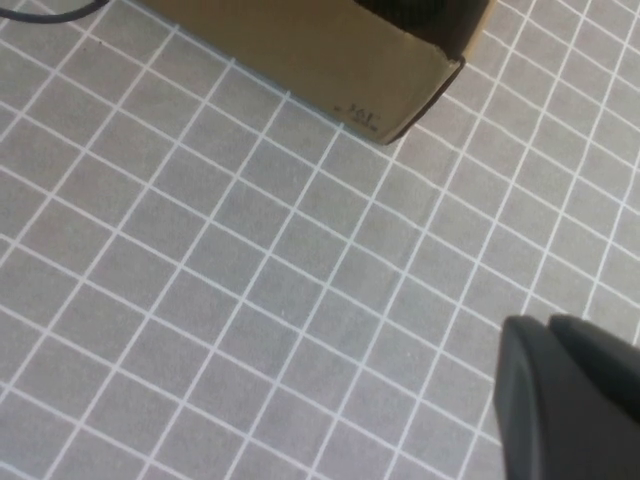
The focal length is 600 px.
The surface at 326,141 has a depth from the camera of 0.47 m.
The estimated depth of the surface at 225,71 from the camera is 0.46 m.
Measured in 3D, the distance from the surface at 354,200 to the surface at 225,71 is 0.14 m.
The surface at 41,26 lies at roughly 0.43 m from the camera.
